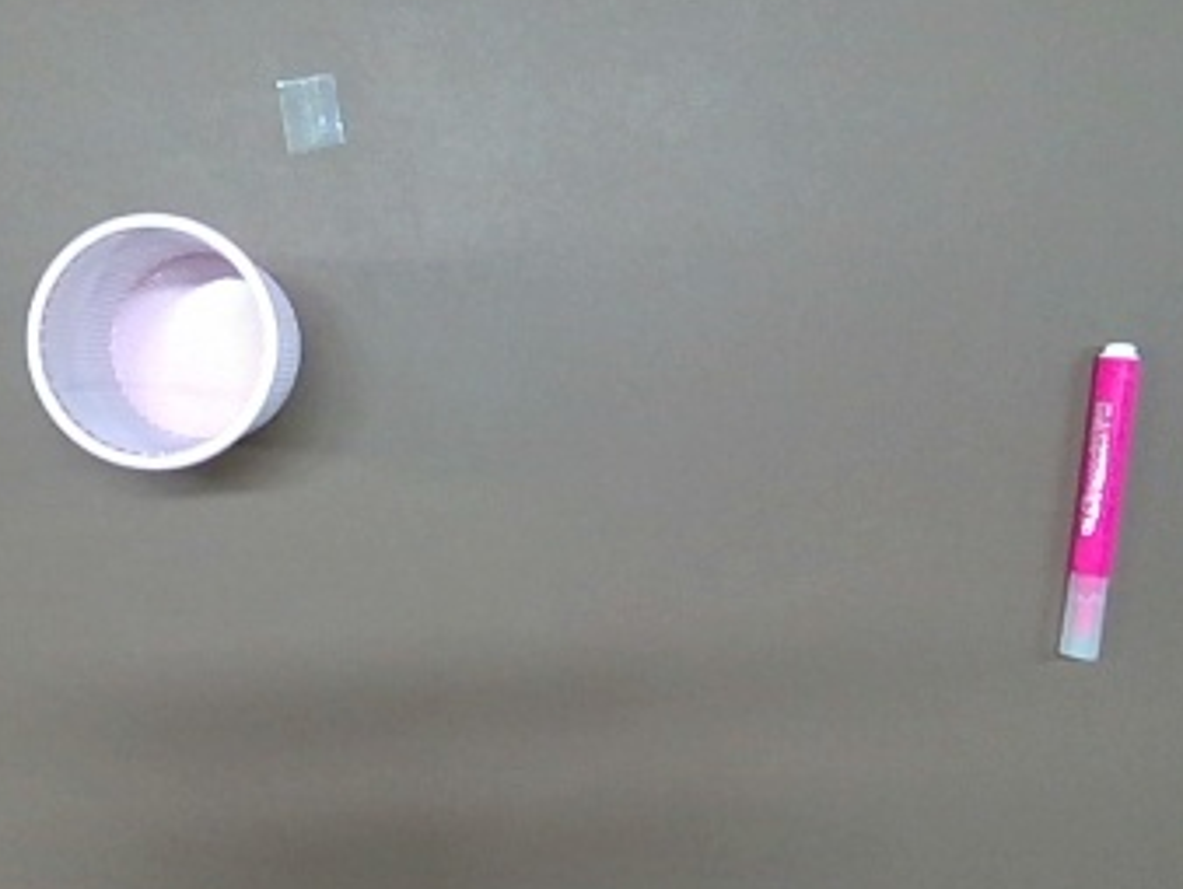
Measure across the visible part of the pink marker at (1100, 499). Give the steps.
Physical size ≈ 13.3 cm
Edges: (1081, 660), (1120, 344)
Size in the image = √((1120 − 1081)² + (660 − 344)²) = 318 px
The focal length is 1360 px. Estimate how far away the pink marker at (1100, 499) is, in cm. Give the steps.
Distance = focal length × physical size / size in the image = 1360 × 13.3 / 318 = 56.9 cm
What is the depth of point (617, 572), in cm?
57.4
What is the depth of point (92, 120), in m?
0.561
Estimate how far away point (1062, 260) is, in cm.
55.4
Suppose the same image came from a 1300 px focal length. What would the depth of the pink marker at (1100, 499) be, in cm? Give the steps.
Distance = focal length × physical size / size in the image = 1300 × 13.3 / 318 = 54.4 cm
